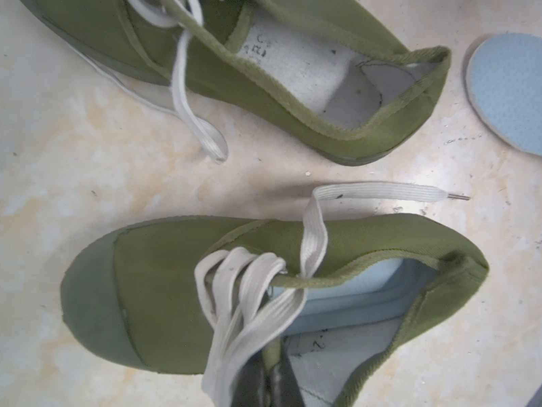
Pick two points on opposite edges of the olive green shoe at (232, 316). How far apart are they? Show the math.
Physical size ≈ 24.5 cm
Edges: (85, 346), (487, 265)
Apparent size = √((487 - 85)² + (346 - 265)²) = 410 px
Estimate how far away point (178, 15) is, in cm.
8.5
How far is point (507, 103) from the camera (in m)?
0.18
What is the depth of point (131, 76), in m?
0.15
